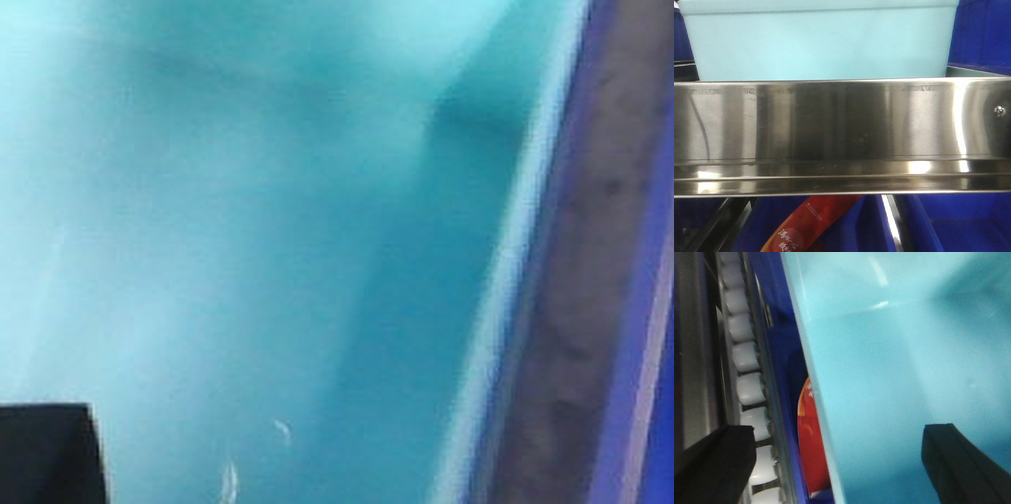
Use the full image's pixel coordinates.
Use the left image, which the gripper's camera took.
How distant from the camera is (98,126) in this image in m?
0.33

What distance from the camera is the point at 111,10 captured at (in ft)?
1.06

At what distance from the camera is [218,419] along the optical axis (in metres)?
0.29

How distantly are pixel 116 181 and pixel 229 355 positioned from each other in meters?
0.06

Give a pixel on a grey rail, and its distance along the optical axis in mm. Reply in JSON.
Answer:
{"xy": [628, 234], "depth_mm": 277}

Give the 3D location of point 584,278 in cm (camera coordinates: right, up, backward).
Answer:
(6.3, -0.7, -27.4)

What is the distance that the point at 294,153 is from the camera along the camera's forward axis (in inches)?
12.54

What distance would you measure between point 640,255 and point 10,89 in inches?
7.51

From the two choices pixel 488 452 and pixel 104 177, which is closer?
pixel 488 452

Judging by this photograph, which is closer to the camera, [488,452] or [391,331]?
[488,452]

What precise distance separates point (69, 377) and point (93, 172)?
2.39 inches

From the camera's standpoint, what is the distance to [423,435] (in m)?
0.28

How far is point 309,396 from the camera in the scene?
28.7cm

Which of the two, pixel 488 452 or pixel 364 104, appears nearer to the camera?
pixel 488 452

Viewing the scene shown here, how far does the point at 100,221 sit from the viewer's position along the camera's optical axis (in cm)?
31.3

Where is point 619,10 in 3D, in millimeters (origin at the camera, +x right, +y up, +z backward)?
(77, 66, -288)

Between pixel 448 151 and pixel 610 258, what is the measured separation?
0.210 feet

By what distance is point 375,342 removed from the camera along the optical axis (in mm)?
292
